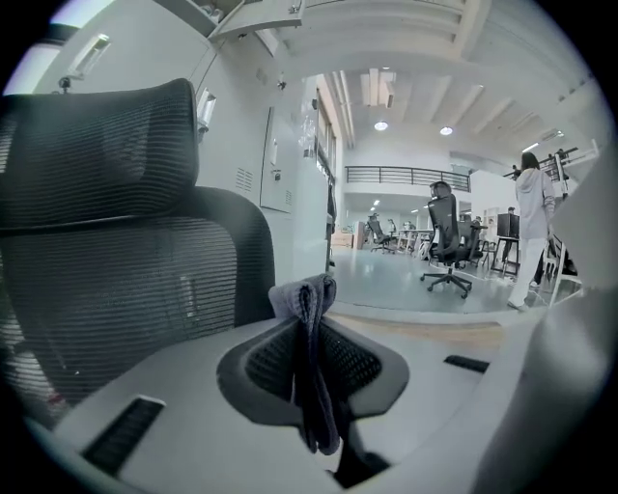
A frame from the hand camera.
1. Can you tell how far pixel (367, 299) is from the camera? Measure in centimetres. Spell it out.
One hundred twenty-nine centimetres.
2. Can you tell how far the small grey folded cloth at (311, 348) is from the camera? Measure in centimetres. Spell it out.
Nine centimetres.
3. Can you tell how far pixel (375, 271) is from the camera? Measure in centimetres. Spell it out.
Two hundred twenty-one centimetres.
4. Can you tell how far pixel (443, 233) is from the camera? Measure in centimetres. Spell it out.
One hundred twenty-seven centimetres.
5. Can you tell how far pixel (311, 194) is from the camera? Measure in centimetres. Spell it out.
Eighty-six centimetres.
